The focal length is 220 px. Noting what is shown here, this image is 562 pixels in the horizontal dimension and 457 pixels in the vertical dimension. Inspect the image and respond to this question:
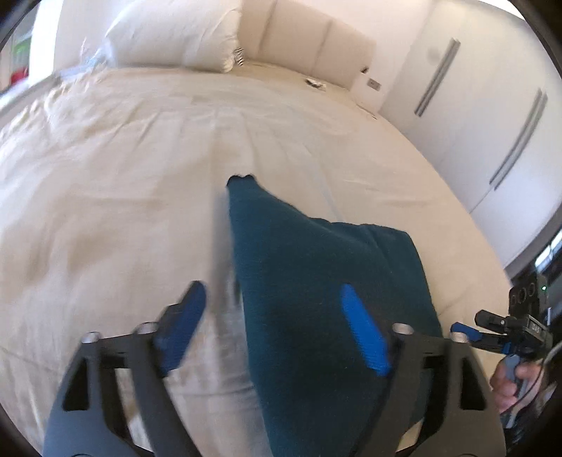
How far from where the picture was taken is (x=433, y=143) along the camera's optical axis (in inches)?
58.66

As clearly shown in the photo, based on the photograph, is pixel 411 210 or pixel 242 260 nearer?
pixel 242 260

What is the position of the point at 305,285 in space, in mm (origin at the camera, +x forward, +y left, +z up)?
(156, -22, -39)

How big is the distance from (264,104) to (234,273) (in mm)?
547

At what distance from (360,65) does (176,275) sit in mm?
2190

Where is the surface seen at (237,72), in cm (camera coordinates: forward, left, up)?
(84.2, 18.1, 77.2)

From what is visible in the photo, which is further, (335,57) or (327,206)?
(335,57)

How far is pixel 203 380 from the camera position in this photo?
0.400ft

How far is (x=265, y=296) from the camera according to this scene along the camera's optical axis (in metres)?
0.148

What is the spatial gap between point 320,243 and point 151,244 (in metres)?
0.152

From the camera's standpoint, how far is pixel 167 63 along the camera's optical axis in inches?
24.96

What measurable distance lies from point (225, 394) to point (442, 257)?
0.433 m

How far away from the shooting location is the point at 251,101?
542mm

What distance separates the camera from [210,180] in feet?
0.861

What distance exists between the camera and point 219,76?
2.319ft

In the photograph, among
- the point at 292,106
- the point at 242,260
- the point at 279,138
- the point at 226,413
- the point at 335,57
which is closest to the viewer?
the point at 226,413

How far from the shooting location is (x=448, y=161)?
54.28 inches
